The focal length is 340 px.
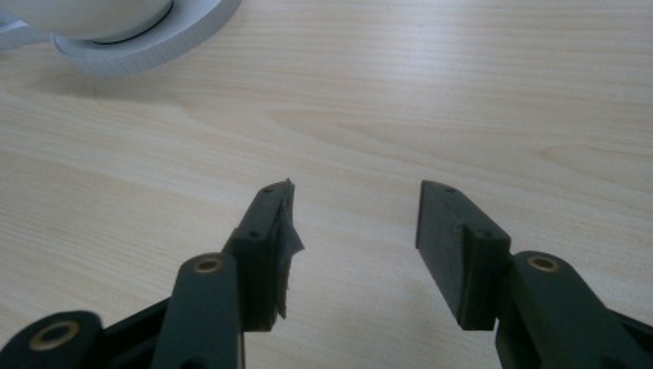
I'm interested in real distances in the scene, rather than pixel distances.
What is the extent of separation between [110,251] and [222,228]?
2.50 inches

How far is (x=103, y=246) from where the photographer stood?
0.588 ft

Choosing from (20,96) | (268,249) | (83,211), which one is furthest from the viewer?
(20,96)

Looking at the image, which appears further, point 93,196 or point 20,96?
point 20,96

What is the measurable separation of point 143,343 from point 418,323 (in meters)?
0.103

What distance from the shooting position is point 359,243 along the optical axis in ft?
0.504

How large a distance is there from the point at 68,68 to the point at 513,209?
345 millimetres

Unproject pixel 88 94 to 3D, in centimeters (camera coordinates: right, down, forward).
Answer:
(-18.2, -6.9, 25.5)

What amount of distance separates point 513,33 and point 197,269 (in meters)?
0.224

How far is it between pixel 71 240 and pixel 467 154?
0.715ft

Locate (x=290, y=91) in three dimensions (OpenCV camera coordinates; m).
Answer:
(-0.023, -0.059, 0.213)

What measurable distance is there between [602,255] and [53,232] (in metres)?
0.273

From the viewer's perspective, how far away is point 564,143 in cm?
15.9

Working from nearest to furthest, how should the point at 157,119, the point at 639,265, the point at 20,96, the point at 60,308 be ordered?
the point at 639,265 → the point at 60,308 → the point at 157,119 → the point at 20,96

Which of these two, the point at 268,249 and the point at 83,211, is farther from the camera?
the point at 83,211

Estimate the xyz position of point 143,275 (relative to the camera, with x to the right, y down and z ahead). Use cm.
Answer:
(-9.1, 4.6, 16.6)

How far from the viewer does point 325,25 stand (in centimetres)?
24.2

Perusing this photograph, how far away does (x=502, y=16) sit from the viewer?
212mm

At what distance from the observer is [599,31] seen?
19.0 cm

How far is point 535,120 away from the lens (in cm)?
16.8

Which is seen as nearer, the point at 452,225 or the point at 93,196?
the point at 452,225

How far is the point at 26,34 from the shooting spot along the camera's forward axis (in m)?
0.309

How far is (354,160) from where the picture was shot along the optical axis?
6.97 inches
